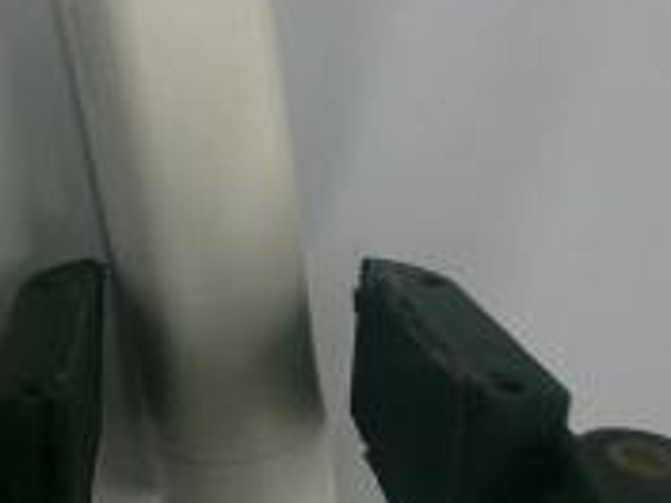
> The white tube at (188, 169) — depth?
A) 0.081 metres B) 0.040 metres
A
> What's the z-distance of the surface at (291, 409) from the camera?
A) 0.138 metres B) 0.090 metres C) 0.212 metres
B
> Which one's further back, the surface at (131, 230) or the surface at (615, 333)?
A) the surface at (615, 333) B) the surface at (131, 230)
A
> Who's closer to the camera, the surface at (478, 489) or the surface at (627, 120)?
A) the surface at (478, 489) B) the surface at (627, 120)
A
> How far is the white tube at (188, 169) to the surface at (131, 230)?
0.009 metres.
> Camera distance of the surface at (150, 169)?
A) 0.157 metres B) 0.021 metres C) 0.041 metres D) 0.080 metres
D
> So how far away from us is the surface at (78, 161) in this picture?
A) 0.033 metres B) 0.058 metres C) 0.104 metres D) 0.185 metres
C
